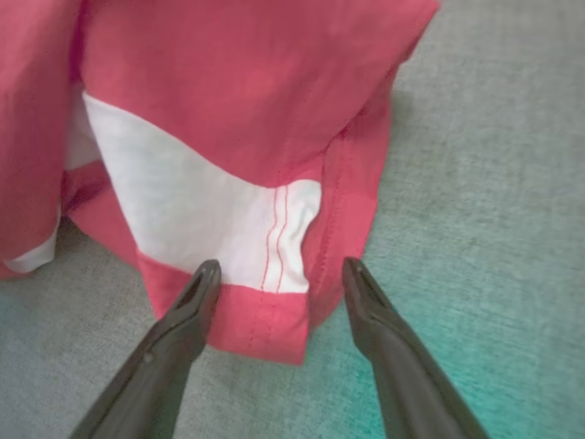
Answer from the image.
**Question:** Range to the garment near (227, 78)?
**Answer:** Somewhere near 10.2 centimeters.

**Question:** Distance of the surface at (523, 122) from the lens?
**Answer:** Depth: 11.4 centimeters.

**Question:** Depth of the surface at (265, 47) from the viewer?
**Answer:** 10.0 centimeters.

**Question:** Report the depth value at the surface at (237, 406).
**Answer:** Roughly 11.1 centimeters.

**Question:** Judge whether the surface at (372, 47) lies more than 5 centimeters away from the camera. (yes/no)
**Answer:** Yes

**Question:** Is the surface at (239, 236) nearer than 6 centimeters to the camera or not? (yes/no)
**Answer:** No

